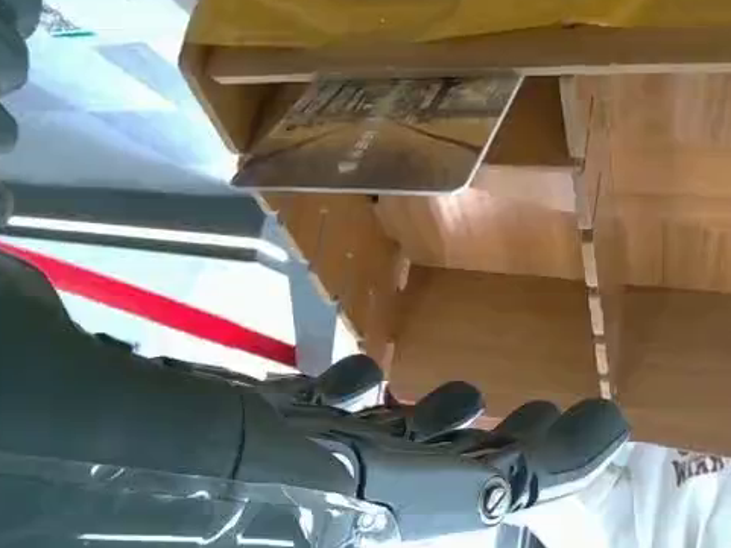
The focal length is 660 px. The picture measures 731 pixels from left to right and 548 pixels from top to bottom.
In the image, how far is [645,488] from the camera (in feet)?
2.38

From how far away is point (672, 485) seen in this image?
2.333 ft

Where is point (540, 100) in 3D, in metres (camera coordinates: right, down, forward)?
(0.044, -0.043, 0.159)

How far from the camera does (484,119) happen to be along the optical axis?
0.13 meters

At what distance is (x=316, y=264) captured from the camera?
9.50 inches

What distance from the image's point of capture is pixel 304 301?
4.231 ft

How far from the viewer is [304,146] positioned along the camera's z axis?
0.479ft

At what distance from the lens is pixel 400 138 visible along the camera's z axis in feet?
0.44

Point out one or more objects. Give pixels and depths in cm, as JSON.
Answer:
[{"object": "card", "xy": [379, 131], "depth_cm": 14.0}]

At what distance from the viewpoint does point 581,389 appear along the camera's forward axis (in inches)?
9.93
